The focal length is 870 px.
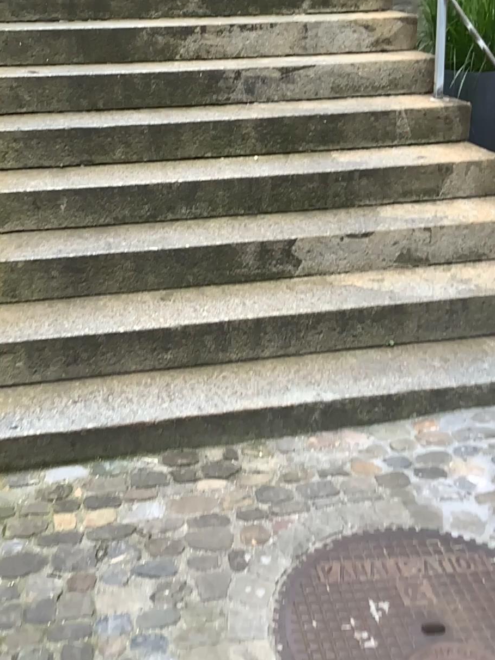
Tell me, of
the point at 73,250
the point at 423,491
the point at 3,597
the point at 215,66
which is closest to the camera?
the point at 3,597

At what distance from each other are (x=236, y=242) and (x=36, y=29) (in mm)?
1590

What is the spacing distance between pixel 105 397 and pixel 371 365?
0.91 m

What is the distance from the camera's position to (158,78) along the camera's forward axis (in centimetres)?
384

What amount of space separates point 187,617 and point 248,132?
7.31 feet

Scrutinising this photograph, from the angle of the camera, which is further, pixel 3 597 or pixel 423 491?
pixel 423 491

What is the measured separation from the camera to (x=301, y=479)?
261 centimetres

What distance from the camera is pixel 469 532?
240 centimetres

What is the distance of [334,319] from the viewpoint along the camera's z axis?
3.15 m

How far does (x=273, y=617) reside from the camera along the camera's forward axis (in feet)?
6.90

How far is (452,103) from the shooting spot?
13.1ft

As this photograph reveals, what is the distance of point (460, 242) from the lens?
3.37 metres

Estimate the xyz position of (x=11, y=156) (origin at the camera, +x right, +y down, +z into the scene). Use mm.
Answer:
(-955, -702, 3441)

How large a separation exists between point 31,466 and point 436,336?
4.84ft

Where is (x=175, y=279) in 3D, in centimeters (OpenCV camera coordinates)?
(-27, -19, 319)

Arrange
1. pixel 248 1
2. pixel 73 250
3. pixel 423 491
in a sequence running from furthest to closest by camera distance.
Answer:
pixel 248 1 → pixel 73 250 → pixel 423 491

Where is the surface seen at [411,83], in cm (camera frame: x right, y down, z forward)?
(78, -117, 410)

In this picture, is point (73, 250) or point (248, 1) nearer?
point (73, 250)

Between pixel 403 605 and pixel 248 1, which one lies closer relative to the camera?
pixel 403 605

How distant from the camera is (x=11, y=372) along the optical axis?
280 centimetres

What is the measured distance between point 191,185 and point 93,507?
4.95 feet

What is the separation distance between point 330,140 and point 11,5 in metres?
1.71

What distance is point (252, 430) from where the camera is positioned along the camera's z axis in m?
2.81
